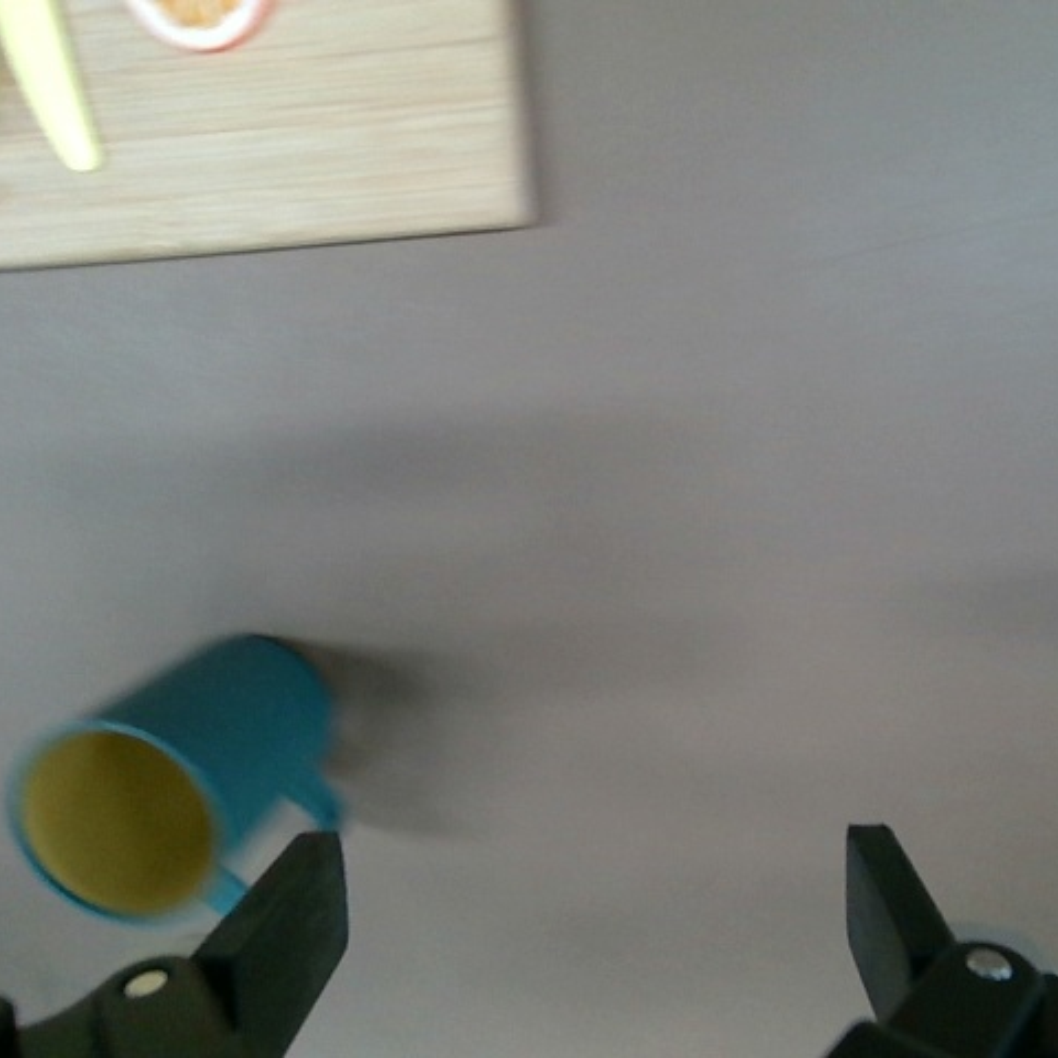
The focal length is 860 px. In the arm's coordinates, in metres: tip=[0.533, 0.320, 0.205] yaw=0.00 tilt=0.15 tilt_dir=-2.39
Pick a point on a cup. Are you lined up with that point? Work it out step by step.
Cup: pixel (135, 803)
Spot straight below the gripper: (676, 569)
Error right in the picture ~ -0.210 m
Error up in the picture ~ -0.083 m
Picture right, in the arm's axes = (cos(yaw), sin(yaw)) = (cos(0.00), sin(0.00)) = (1.000, 0.000)
Picture up, in the arm's axes = (-sin(yaw), cos(yaw)) = (0.000, 1.000)
Move = error right * picture right + error up * picture up = -0.210 * (1.000, 0.000) + (-0.083) * (0.000, 1.000) = (-0.210, -0.083) m
Target = tip + move = (0.533, 0.320) + (-0.210, -0.083) = (0.323, 0.237) m
Length of the move = sqrt((-0.210)**2 + (-0.083)**2) = 0.226 m
Lined up (within 0.02 m)? 0.226 >= 0.02, so no
